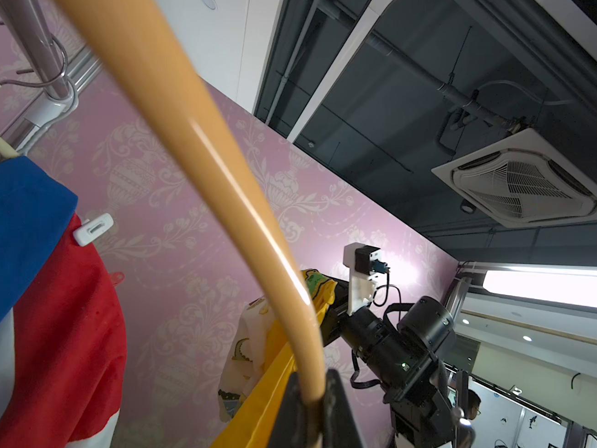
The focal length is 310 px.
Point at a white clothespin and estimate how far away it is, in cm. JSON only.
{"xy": [94, 228], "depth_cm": 26.0}
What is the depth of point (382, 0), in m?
1.53
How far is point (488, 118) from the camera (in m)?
2.12
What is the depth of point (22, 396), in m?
0.21
